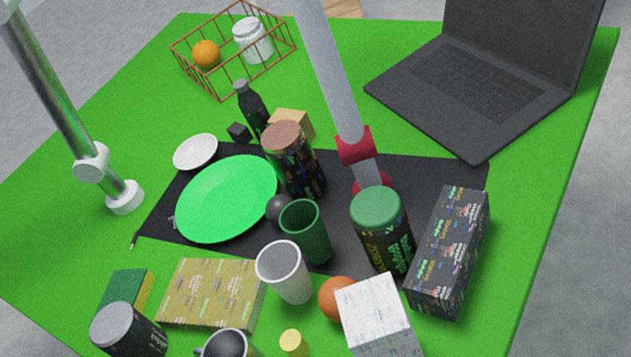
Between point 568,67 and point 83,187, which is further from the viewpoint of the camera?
point 83,187

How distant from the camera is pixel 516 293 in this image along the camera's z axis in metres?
0.69

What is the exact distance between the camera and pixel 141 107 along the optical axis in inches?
52.74

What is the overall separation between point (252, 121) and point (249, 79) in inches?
10.37

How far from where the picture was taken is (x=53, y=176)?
1.25m

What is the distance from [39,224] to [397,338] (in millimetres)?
954

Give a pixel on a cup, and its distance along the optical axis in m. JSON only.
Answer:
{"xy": [280, 266], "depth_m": 0.790}

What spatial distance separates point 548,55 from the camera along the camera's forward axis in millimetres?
888

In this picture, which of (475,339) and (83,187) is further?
(83,187)

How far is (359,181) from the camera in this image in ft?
2.70

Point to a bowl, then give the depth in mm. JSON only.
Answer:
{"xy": [195, 152], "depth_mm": 1124}

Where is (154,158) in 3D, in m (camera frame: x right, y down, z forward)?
(-0.380, -0.046, 1.166)

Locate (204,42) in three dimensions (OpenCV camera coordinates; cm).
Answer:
(-29.7, -36.4, 131.9)

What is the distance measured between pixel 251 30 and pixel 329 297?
76.5 centimetres

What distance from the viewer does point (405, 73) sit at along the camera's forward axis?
105.5 cm

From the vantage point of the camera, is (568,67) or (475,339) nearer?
(475,339)

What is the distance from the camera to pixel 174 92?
4.377 feet

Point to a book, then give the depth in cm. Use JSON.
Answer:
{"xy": [213, 296], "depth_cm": 81.7}

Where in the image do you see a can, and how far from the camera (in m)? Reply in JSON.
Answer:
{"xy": [126, 332], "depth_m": 0.726}

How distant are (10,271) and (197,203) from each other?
447 millimetres

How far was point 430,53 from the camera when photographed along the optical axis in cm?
107.2
